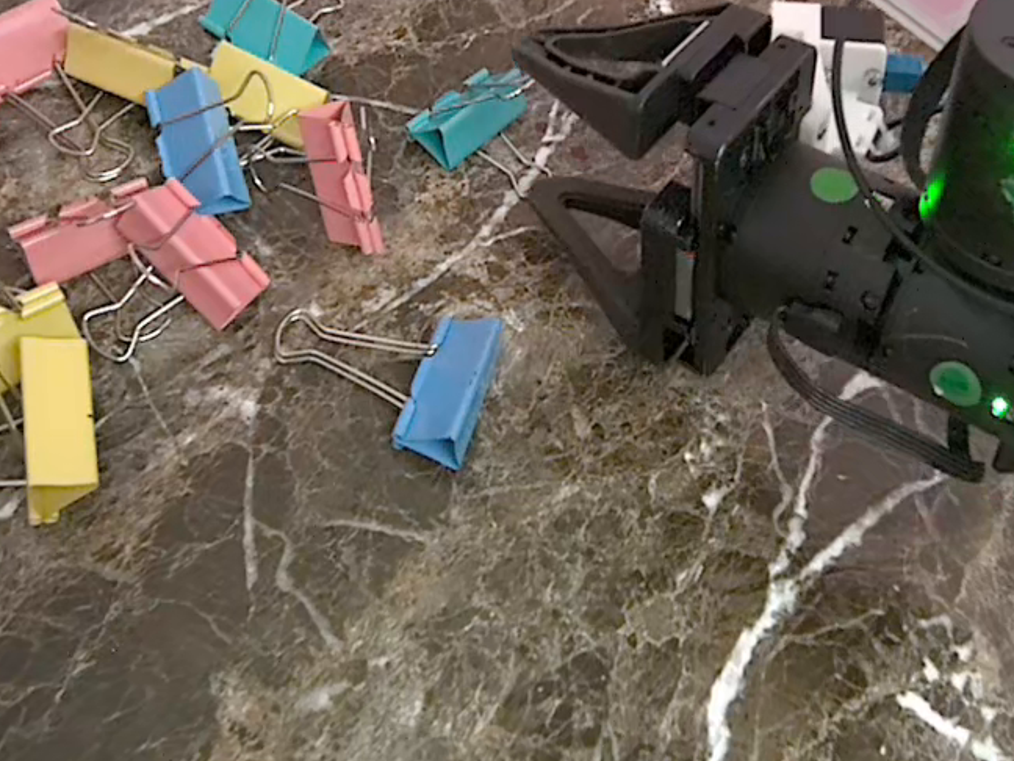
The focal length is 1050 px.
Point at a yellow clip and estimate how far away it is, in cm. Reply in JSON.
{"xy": [58, 381], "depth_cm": 33.6}
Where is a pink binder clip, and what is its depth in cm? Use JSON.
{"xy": [183, 238], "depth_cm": 37.2}
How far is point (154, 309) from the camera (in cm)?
38.0
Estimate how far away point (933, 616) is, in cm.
38.4
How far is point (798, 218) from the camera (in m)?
0.315
